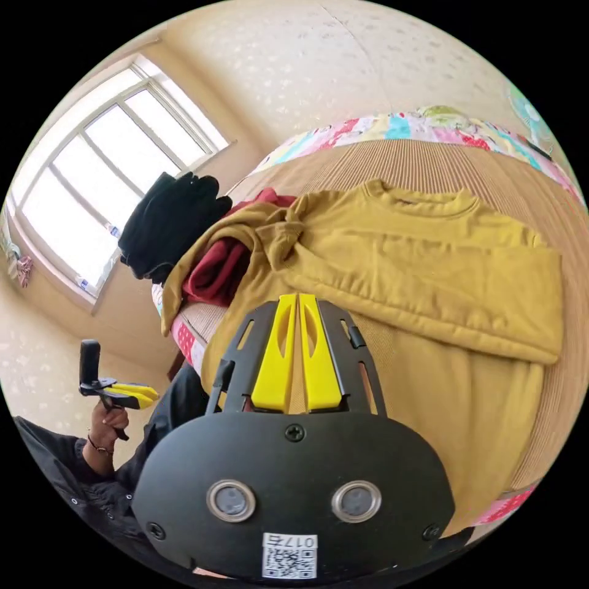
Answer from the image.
**Question:** Compute the depth of the spot at <227, 207> in camera coordinates. Use inches.
**Answer:** 19.8 inches

**Question:** If you measured straight from the spot at <189, 164> to the spot at <377, 205> with a ruler, what would you get in inches?
**Answer:** 74.6 inches

**Question:** does the spot at <277, 257> exceed 6 inches in distance from the camera
**Answer:** yes

